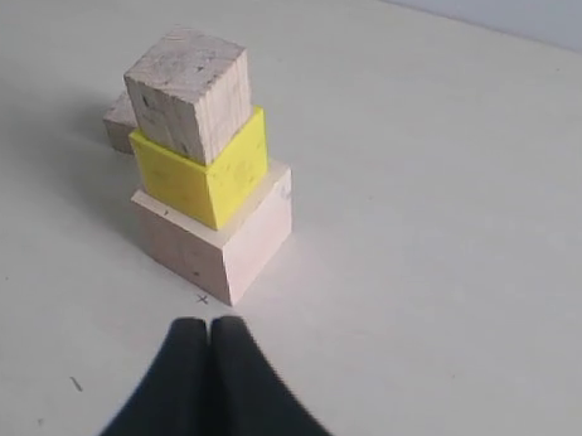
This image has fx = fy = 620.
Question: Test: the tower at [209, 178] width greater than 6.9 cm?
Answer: Yes.

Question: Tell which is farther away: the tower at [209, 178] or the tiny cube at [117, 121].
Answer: The tiny cube.

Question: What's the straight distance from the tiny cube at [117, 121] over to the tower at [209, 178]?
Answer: 0.197 m.

